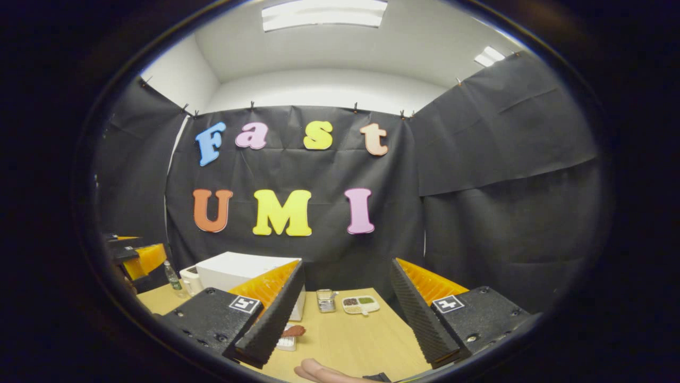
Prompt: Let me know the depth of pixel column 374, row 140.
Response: Close to 110.4 centimetres.

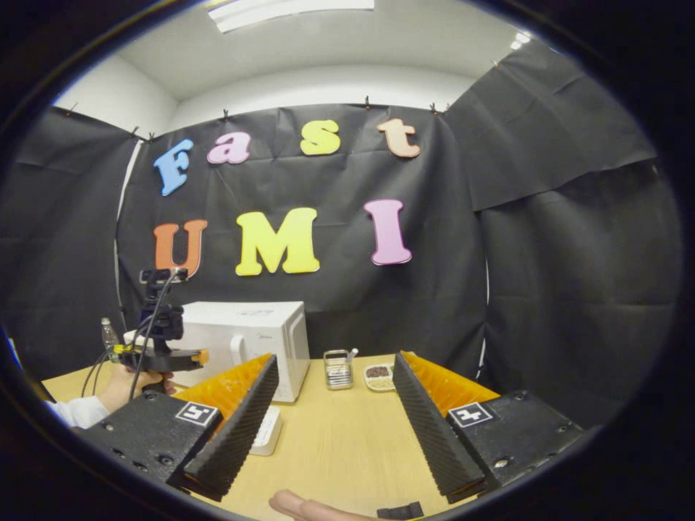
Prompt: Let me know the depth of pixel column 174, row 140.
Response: Close to 86.1 centimetres.

